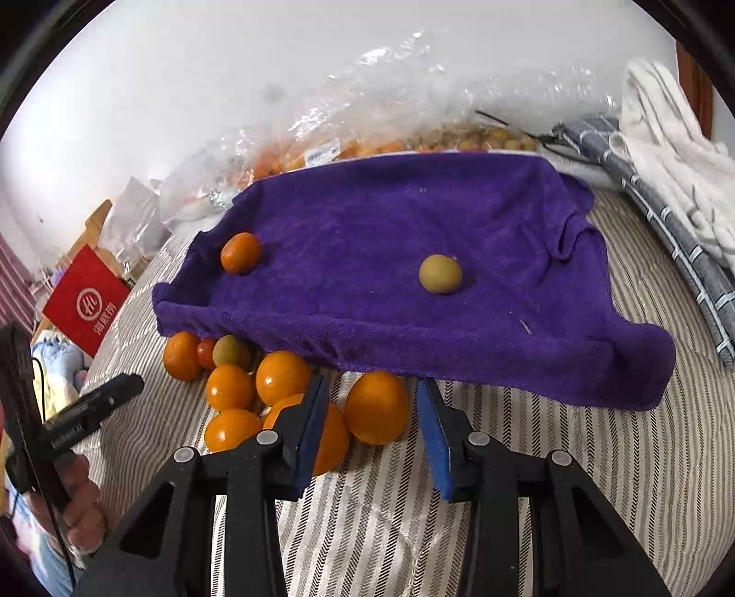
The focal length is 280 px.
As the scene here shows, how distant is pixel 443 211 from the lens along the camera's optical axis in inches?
8.80

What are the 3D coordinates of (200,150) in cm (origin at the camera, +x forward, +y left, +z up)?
(34.3, 28.2, 26.4)

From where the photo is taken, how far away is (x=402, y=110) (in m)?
0.29

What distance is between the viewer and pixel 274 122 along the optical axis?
371mm

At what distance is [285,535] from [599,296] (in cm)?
20.2

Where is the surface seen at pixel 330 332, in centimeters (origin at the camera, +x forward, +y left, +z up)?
(13.7, 2.0, -1.0)

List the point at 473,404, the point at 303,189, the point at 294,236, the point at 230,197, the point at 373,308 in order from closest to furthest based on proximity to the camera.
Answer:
the point at 473,404 < the point at 373,308 < the point at 294,236 < the point at 303,189 < the point at 230,197

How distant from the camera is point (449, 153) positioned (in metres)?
0.23

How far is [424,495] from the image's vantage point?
0.11 meters

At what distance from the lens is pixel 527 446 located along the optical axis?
111 mm

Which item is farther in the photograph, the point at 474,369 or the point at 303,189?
the point at 303,189

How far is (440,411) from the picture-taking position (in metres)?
0.09

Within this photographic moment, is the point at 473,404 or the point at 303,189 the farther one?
the point at 303,189

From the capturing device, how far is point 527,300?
15.0cm

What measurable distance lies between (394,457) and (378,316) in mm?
84

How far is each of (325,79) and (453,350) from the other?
421mm

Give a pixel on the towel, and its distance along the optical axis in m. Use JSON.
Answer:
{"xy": [391, 229], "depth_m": 0.227}

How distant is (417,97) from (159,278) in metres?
0.42
